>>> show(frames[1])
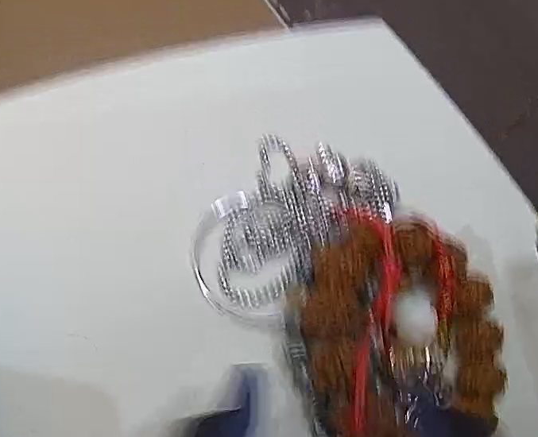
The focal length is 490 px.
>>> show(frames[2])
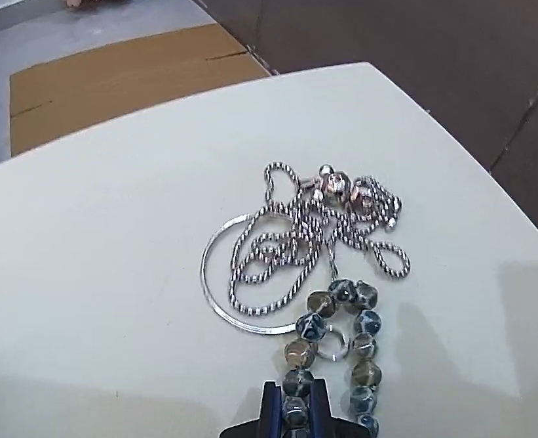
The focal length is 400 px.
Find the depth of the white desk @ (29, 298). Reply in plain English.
Somewhere near 0.133 meters.
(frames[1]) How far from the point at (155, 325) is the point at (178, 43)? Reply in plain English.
I'd say 0.836 meters.
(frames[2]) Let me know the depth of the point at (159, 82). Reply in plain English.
0.993 meters from the camera.
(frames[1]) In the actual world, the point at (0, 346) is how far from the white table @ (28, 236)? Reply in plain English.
Estimated: 0.042 meters.
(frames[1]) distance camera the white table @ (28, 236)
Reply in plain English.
Approximately 0.167 meters.
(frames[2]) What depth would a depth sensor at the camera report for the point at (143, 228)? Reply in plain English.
About 0.159 meters.
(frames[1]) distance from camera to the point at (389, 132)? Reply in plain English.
Approximately 0.236 meters.
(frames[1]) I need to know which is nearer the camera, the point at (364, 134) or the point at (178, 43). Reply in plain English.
The point at (364, 134) sits closer.
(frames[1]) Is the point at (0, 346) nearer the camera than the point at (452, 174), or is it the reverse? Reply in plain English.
It's the point at (0, 346).
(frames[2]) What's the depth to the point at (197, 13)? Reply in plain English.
It's about 1.305 meters away.
